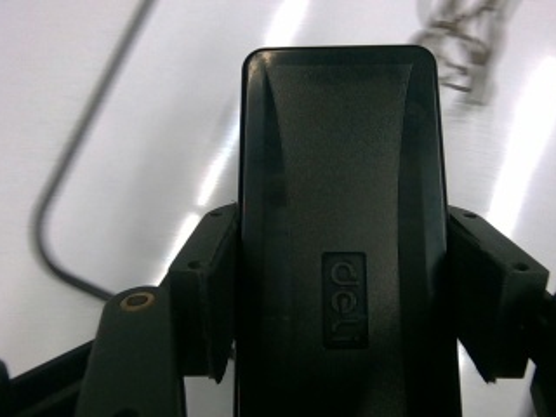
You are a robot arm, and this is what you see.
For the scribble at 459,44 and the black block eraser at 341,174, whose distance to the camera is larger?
The scribble is more distant.
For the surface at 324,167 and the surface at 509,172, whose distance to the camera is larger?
The surface at 509,172 is more distant.
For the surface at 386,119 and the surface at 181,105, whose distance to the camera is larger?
The surface at 181,105 is more distant.
